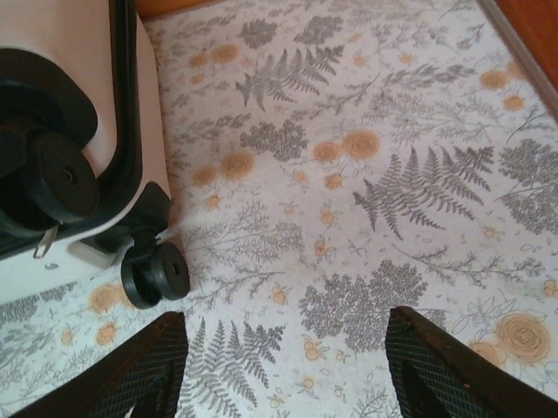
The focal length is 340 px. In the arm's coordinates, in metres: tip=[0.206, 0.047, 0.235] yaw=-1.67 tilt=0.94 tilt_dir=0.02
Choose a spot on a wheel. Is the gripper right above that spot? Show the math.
Wheel: at (155, 274)
Going straight down, the gripper lands at: (328, 363)
Offset right in the picture ≈ -0.146 m
Offset up in the picture ≈ 0.072 m
Picture right, in the arm's axes = (cos(yaw), sin(yaw)) = (cos(-1.67), sin(-1.67)) = (-0.099, -0.995)
Picture up, in the arm's axes = (-sin(yaw), cos(yaw)) = (0.995, -0.099)
Move = offset right × picture right + offset up × picture up = -0.146 × (-0.099, -0.995) + 0.072 × (0.995, -0.099) = (0.086, 0.138) m
Goal = tip + move = (0.206, 0.047) + (0.086, 0.138) = (0.292, 0.185) m
Distance to move = √(0.086² + 0.138²) = 0.163 m
Lined up (within 0.02 m)? 0.163 ≥ 0.02, so no
